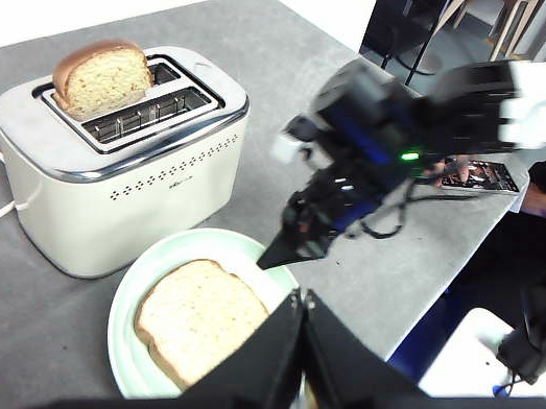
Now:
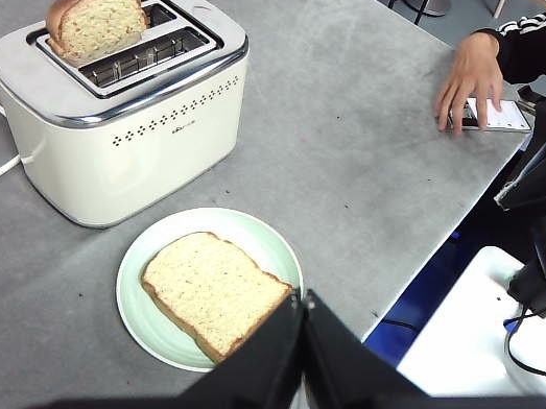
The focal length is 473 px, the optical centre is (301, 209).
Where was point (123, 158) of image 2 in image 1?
[119, 211]
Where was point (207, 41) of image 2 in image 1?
[209, 100]
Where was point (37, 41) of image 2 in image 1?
[42, 95]
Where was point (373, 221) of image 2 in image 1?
[364, 279]
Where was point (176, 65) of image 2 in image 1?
[178, 123]
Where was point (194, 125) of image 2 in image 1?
[192, 181]
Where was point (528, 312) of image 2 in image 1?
[517, 378]
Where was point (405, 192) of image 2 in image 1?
[396, 250]
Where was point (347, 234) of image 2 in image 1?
[337, 291]
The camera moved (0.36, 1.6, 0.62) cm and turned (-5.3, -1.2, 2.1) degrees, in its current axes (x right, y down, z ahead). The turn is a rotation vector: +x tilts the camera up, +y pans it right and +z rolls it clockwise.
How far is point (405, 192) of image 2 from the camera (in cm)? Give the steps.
In image 1: (396, 250)
Lens distortion: small
Without the rotation = (396, 250) rotated by (5.3, 1.2, -2.1) degrees = (407, 203)
Parallax in y = 203 - 192 = 11 px
Pixels from centre = 203 - 209 = -6 px
Depth = (focal length * move down - pixels from centre * move ahead) / parallax = (473 * 1.6 - (-6) * 0.62) / 11 = (756.8 - (-3.72)) / 11 = 760.52 / 11 = 69.1 cm
